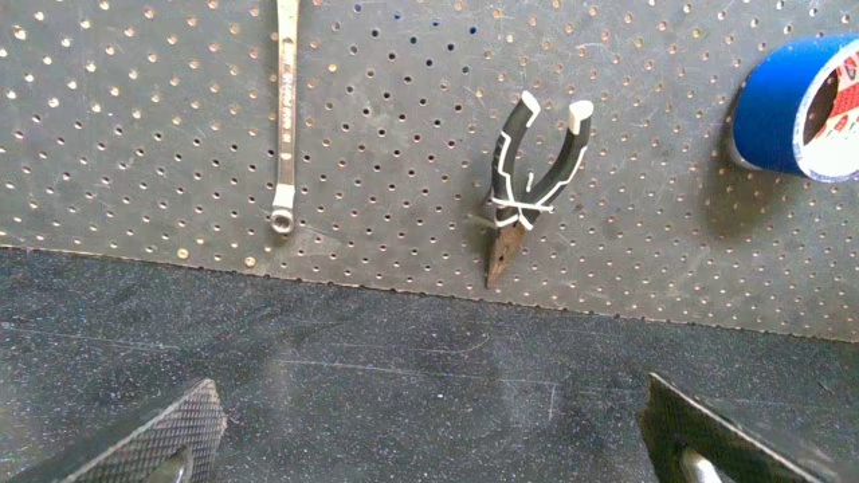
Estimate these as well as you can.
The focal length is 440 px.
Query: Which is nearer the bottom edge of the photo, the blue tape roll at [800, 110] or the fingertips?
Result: the fingertips
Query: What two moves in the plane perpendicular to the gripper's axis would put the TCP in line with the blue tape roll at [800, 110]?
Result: 0.235 meters right, then 0.025 meters up
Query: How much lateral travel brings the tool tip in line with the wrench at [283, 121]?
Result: 0.112 meters left
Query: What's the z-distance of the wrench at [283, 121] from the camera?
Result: 0.306 meters
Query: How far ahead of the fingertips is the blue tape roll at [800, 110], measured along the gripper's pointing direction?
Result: 0.237 meters
